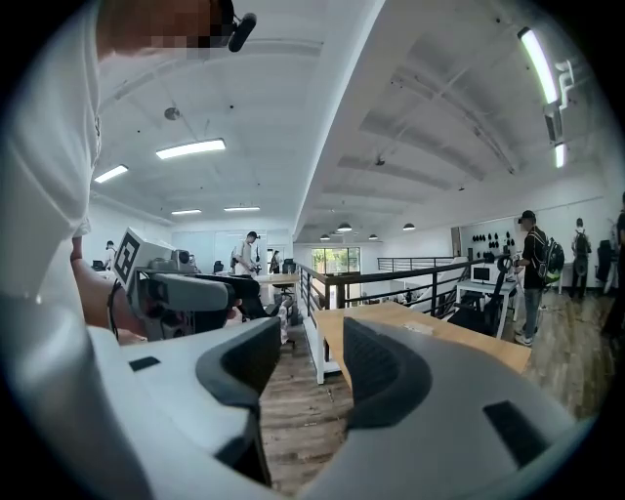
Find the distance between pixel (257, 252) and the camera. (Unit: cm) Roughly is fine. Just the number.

549

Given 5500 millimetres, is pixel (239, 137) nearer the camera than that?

Yes.

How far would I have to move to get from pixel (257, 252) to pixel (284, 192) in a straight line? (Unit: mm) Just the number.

2488

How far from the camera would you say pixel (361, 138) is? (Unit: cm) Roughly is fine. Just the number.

263

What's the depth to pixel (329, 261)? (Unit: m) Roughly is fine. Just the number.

6.96

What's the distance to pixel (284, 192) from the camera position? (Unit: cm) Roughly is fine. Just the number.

518

